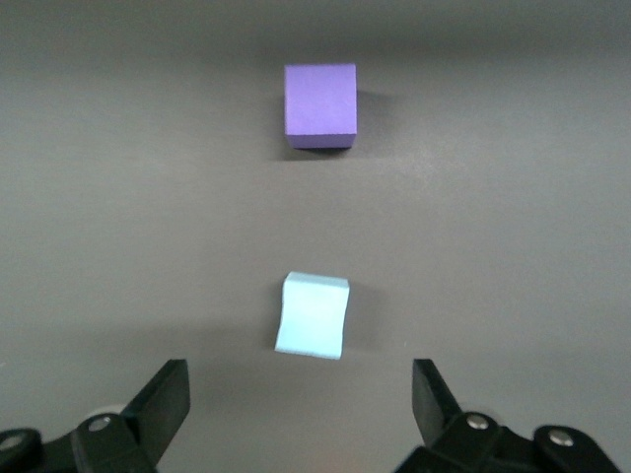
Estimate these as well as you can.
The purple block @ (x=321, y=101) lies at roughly 333 millimetres from the camera.
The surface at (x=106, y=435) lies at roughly 100 millimetres from the camera.
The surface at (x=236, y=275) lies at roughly 395 millimetres from the camera.
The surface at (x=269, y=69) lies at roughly 386 millimetres from the camera.
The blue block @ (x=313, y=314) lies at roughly 361 millimetres from the camera.
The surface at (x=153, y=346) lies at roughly 400 millimetres from the camera.
